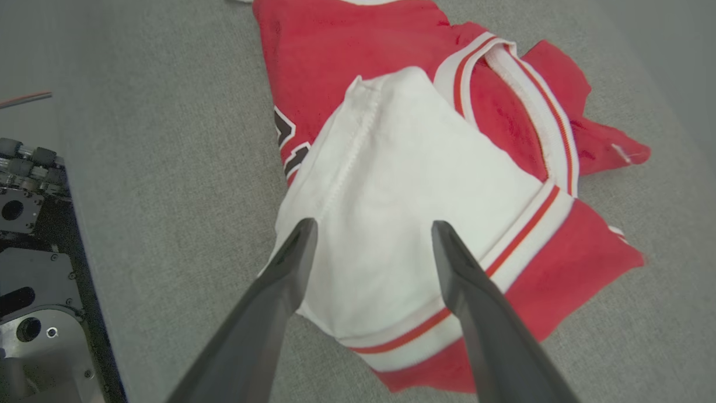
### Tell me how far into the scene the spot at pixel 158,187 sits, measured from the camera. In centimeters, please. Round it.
Approximately 17 cm.

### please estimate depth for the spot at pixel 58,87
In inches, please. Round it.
Somewhere near 8 in.

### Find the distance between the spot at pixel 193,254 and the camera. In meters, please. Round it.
The camera is 0.16 m from the spot at pixel 193,254.

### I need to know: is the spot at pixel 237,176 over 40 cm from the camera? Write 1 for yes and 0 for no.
0

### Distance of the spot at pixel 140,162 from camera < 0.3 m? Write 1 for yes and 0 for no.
1

